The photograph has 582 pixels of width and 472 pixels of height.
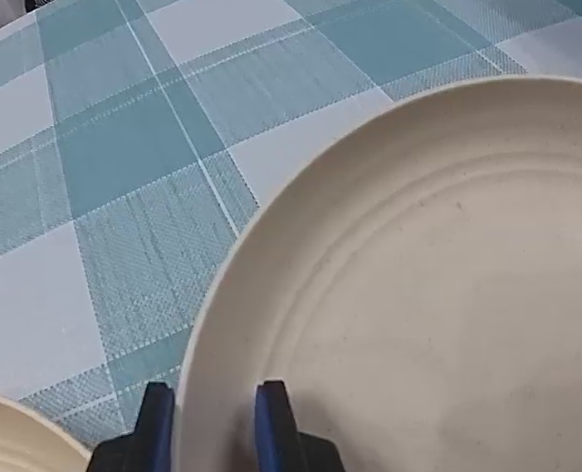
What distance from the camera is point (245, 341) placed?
13.1 cm

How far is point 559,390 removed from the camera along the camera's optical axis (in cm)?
12.6

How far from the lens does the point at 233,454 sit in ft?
0.39

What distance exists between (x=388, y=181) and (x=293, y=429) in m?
0.08

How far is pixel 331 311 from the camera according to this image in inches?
5.55

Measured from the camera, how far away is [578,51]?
0.764ft

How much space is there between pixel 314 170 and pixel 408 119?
0.113 feet

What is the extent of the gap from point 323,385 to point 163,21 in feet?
0.83

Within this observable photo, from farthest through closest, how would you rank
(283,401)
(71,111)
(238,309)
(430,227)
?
(71,111), (430,227), (238,309), (283,401)

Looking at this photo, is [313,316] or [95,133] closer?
[313,316]

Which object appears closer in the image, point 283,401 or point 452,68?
point 283,401

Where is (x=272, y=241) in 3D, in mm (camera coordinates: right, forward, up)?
(-5, 137, -2)

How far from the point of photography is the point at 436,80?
0.746 feet

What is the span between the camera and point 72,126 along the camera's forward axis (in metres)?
0.25

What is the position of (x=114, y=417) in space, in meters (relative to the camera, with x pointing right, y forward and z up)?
(-0.057, 0.154, -0.061)

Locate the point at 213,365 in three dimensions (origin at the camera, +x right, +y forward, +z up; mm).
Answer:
(-19, 121, -32)

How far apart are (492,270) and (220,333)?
0.08 metres

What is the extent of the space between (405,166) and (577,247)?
63mm

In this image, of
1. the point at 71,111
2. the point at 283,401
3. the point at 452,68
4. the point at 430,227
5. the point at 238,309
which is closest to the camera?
the point at 283,401

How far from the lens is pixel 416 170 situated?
154mm

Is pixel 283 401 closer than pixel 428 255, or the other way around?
pixel 283 401

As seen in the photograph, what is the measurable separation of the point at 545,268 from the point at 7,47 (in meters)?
0.37

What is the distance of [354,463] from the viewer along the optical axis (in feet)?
0.41
